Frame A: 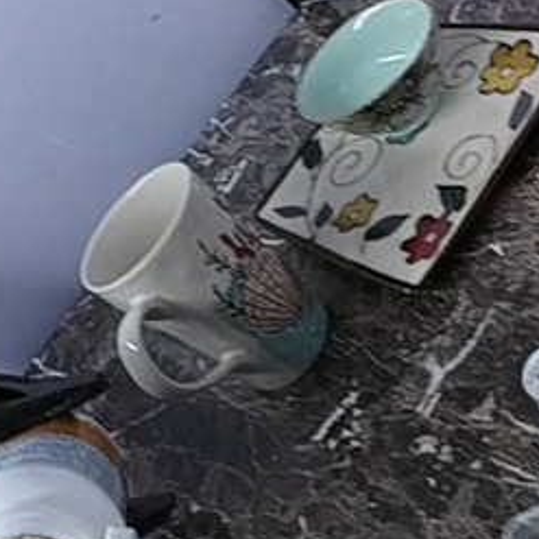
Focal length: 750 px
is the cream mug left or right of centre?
left
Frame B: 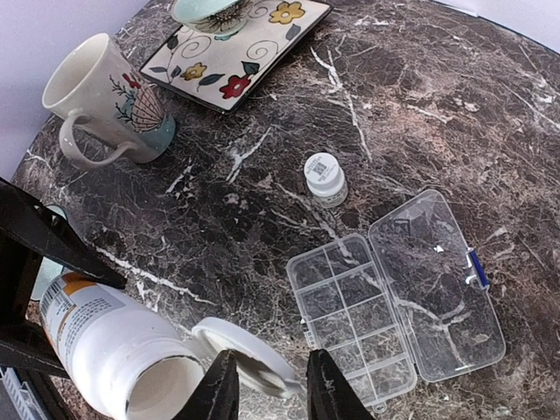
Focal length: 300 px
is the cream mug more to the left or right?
left
